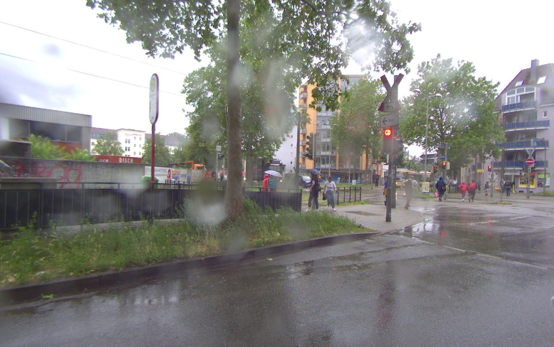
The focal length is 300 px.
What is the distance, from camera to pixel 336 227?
8068mm

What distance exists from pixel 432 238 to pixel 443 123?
1592 cm

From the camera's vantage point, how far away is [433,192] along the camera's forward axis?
875 inches

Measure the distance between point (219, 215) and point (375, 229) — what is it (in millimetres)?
4549

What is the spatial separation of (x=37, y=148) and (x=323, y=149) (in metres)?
56.9

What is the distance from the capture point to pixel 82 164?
51.9 ft

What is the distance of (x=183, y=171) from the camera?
29765mm

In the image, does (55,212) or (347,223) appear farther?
(347,223)

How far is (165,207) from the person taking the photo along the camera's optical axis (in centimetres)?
751

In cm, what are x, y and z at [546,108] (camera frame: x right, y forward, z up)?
(3769, 4313, 868)

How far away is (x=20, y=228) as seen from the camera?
5475mm

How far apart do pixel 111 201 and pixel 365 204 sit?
1300cm

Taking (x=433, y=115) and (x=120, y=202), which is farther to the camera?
(x=433, y=115)

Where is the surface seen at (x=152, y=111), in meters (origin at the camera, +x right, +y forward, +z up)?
(-3.01, 7.31, 1.43)

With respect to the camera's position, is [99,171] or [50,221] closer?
[50,221]

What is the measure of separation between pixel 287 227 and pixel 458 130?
115ft

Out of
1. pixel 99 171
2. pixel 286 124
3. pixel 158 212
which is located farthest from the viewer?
pixel 286 124

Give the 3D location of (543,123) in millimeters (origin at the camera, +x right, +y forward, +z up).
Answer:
(37352, 43313, 6766)

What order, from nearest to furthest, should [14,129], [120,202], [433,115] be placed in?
[120,202] → [14,129] → [433,115]

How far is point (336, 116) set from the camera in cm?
5240

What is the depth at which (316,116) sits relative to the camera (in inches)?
2712

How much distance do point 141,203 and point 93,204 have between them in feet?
3.27

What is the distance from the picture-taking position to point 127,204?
6915 mm
